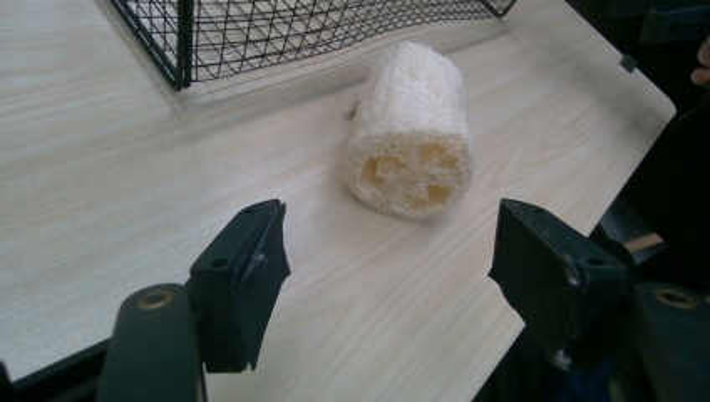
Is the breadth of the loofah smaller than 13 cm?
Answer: Yes
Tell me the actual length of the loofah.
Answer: 9.5 cm
